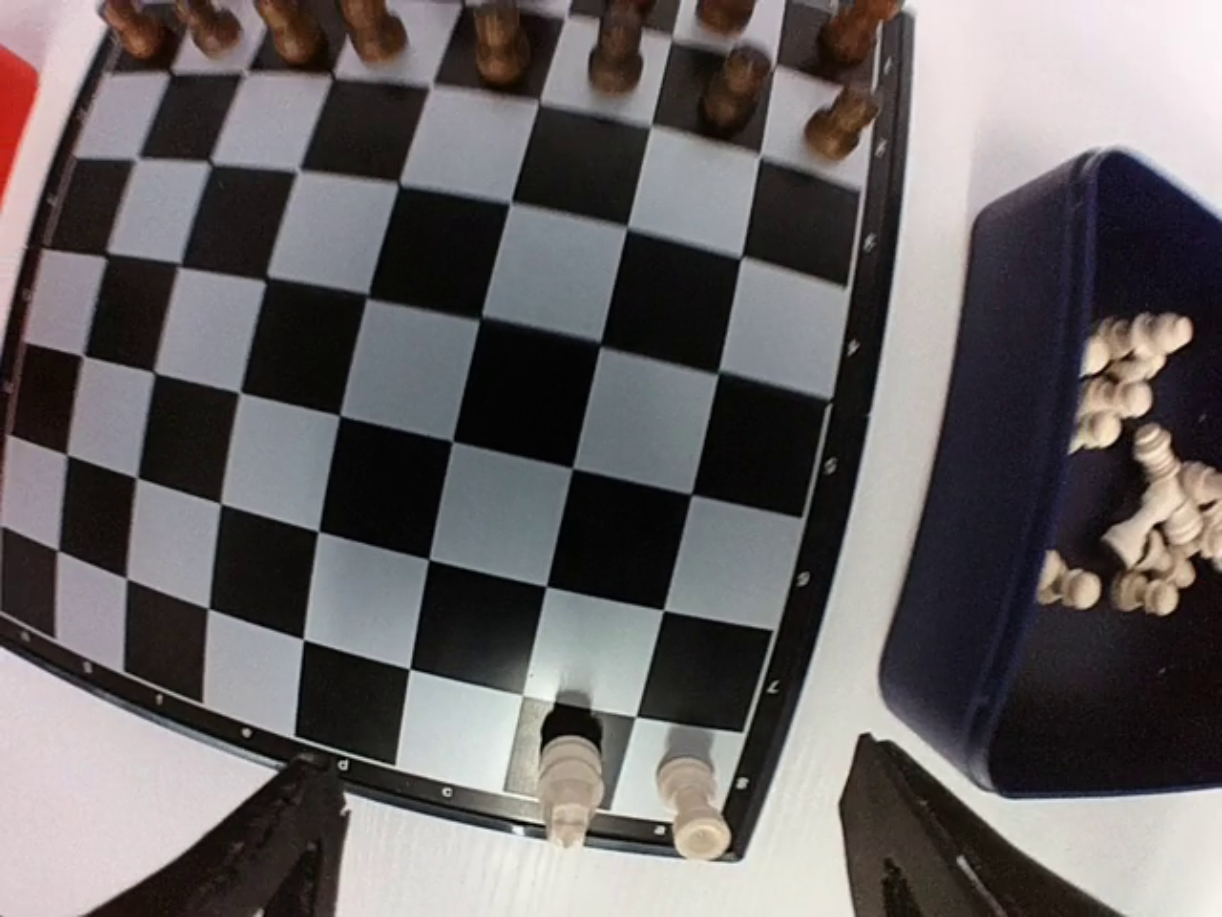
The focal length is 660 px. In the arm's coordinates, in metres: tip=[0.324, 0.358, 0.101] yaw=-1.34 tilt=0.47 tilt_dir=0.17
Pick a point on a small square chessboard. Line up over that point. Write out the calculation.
Small square chessboard: pixel (440, 415)
Spot straight below the gripper: (584, 657)
Gap right in the picture ~ -0.036 m
Gap up in the picture ~ 0.065 m
Picture right, in the arm's axes = (cos(yaw), sin(yaw)) = (cos(-1.34), sin(-1.34)) = (0.229, -0.973)
Picture up, in the arm's axes = (-sin(yaw), cos(yaw)) = (0.973, 0.229)
Move = gap right * picture right + gap up * picture up = -0.036 * (0.229, -0.973) + 0.065 * (0.973, 0.229) = (0.055, 0.050) m
New position = tip + move = (0.324, 0.358) + (0.055, 0.050) = (0.379, 0.408) m
Distance to move = sqrt(0.055**2 + 0.050**2) = 0.074 m
Lined up before moving (within 0.02 m)? 0.074 >= 0.02, so no
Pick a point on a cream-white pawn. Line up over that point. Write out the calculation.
Cream-white pawn: pixel (684, 778)
Spot straight below the gripper: (584, 657)
Gap right in the picture ~ 0.027 m
Gap up in the picture ~ -0.035 m
Picture right, in the arm's axes = (cos(yaw), sin(yaw)) = (cos(-1.34), sin(-1.34)) = (0.229, -0.973)
Picture up, in the arm's axes = (-sin(yaw), cos(yaw)) = (0.973, 0.229)
Move = gap right * picture right + gap up * picture up = 0.027 * (0.229, -0.973) + (-0.035) * (0.973, 0.229) = (-0.028, -0.034) m
New position = tip + move = (0.324, 0.358) + (-0.028, -0.034) = (0.296, 0.324) m
Distance to move = sqrt((-0.028)**2 + (-0.034)**2) = 0.044 m
Lined up before moving (within 0.02 m)? 0.044 >= 0.02, so no
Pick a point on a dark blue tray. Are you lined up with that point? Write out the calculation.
Dark blue tray: pixel (1051, 702)
Spot straight below the gripper: (584, 657)
Gap right in the picture ~ 0.173 m
Gap up in the picture ~ -0.040 m
Picture right, in the arm's axes = (cos(yaw), sin(yaw)) = (cos(-1.34), sin(-1.34)) = (0.229, -0.973)
Picture up, in the arm's axes = (-sin(yaw), cos(yaw)) = (0.973, 0.229)
Move = gap right * picture right + gap up * picture up = 0.173 * (0.229, -0.973) + (-0.040) * (0.973, 0.229) = (0.001, -0.177) m
New position = tip + move = (0.324, 0.358) + (0.001, -0.177) = (0.325, 0.181) m
Distance to move = sqrt(0.001**2 + (-0.177)**2) = 0.177 m
Lined up (within 0.02 m)? 0.177 >= 0.02, so no
